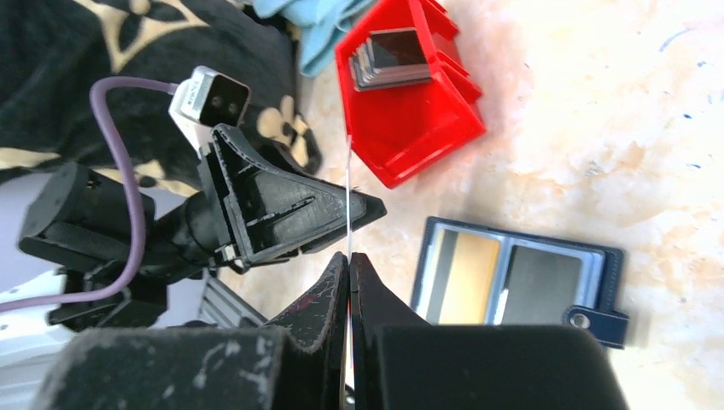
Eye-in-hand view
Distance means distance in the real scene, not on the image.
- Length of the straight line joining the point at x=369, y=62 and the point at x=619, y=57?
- ~9 inches
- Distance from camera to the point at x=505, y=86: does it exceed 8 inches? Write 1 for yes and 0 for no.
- 1
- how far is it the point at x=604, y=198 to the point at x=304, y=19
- ~22 inches
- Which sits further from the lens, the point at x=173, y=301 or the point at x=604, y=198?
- the point at x=173, y=301
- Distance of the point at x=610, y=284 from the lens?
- ~10 inches
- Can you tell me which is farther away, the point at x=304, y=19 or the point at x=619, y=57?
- the point at x=304, y=19
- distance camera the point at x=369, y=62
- ~16 inches
